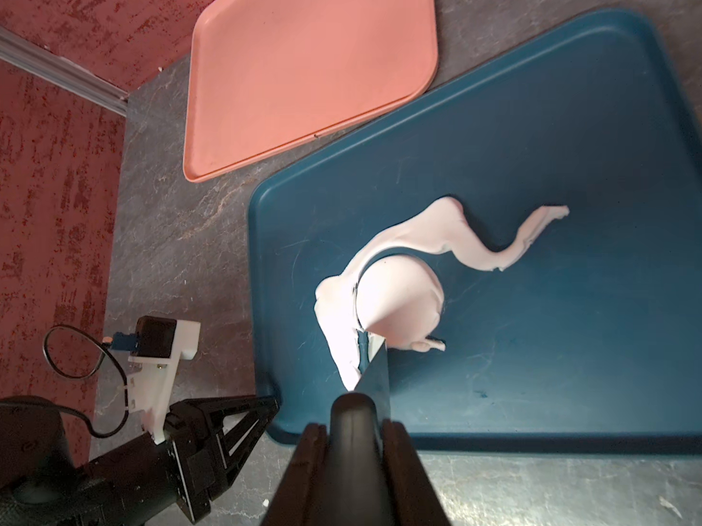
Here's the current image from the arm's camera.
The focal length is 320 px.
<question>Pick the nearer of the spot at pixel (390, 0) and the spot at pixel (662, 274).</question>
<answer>spot at pixel (662, 274)</answer>
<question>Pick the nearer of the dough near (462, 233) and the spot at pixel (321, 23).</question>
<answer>dough near (462, 233)</answer>
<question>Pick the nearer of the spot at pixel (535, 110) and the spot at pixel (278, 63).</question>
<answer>spot at pixel (535, 110)</answer>
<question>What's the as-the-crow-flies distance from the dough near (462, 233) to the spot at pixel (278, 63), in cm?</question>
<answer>31.8</answer>
